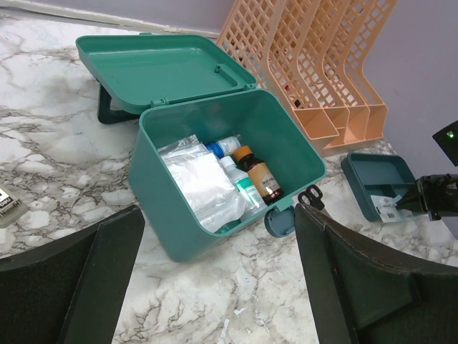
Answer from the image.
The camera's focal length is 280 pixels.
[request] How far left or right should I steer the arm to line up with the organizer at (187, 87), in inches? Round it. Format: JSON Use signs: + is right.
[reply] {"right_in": -2}
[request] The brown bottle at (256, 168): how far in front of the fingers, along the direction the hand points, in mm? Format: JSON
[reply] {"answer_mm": 207}
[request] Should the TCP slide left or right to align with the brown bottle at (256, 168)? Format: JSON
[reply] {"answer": "right"}
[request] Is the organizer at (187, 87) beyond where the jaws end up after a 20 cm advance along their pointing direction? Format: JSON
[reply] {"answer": true}
